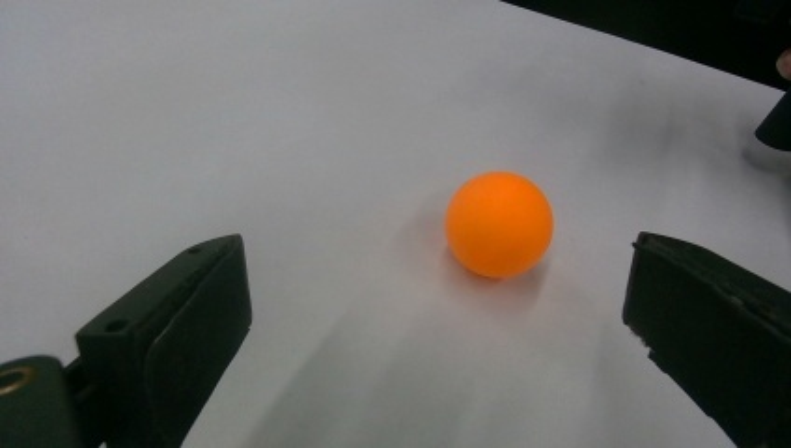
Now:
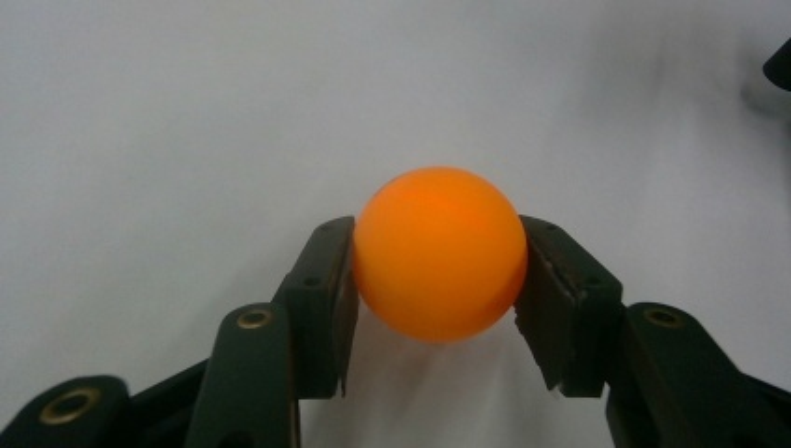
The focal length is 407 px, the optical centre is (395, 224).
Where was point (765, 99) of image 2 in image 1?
[764, 160]
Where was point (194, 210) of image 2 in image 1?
[313, 203]
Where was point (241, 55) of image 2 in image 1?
[342, 110]
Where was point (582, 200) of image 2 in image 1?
[607, 219]
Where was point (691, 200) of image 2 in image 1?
[700, 226]
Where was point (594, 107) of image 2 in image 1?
[613, 157]
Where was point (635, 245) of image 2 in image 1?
hidden
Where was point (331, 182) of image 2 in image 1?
[410, 192]
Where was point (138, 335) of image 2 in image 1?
[277, 276]
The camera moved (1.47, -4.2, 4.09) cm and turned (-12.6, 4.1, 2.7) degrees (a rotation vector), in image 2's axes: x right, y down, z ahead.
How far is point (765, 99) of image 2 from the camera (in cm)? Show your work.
In image 1: (764, 160)
Lens distortion: small
Without the rotation = (764, 160) rotated by (12.6, -4.1, -2.7) degrees = (730, 53)
Shift in y = 53 − 99 = -46 px
Pixels from centre = 53 − 224 = -171 px
Depth = (focal length × move down − pixels from centre × move ahead) ÷ shift = (407 × (-4.2) − (-171) × 4.09) ÷ (-46) = (-1709.4 − (-699.39)) ÷ (-46) = -1010.01 ÷ (-46) = 22.0 cm
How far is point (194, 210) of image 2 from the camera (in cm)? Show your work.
In image 1: (313, 203)
Lens distortion: small
Without the rotation = (313, 203) rotated by (12.6, -4.1, -2.7) degrees = (275, 114)
Shift in y = 114 − 210 = -96 px
Pixels from centre = 114 − 224 = -110 px
Depth = (focal length × move down − pixels from centre × move ahead) ÷ shift = (407 × (-4.2) − (-110) × 4.09) ÷ (-96) = (-1709.4 − (-449.9)) ÷ (-96) = -1259.5 ÷ (-96) = 13.1 cm
